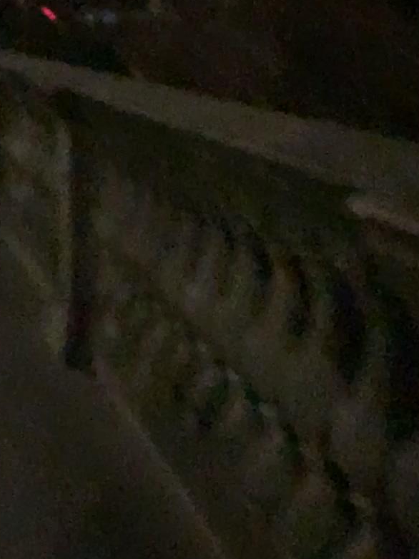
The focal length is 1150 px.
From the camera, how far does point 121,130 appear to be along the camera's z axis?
3767 millimetres

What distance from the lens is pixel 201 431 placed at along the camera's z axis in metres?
3.18

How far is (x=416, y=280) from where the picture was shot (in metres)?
1.73

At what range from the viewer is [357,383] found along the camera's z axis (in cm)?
229

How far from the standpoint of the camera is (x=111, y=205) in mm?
4119

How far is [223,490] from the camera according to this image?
296cm

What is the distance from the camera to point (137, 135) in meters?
3.58

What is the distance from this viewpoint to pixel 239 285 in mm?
2949

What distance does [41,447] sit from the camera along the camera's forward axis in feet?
11.8
